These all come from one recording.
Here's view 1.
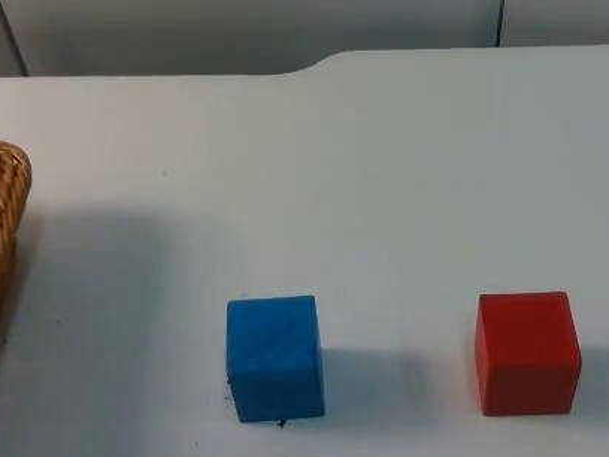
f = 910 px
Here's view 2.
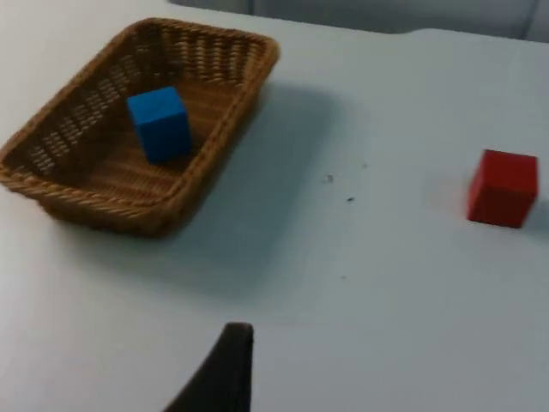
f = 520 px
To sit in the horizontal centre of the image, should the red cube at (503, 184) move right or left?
Left.
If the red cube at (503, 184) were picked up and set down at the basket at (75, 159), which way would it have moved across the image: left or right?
Left.
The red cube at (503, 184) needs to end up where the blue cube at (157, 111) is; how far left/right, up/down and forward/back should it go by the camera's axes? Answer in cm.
Left 31.0 centimeters, up 7.7 centimeters and forward 6.2 centimeters.
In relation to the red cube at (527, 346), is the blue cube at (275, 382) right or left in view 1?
Left.
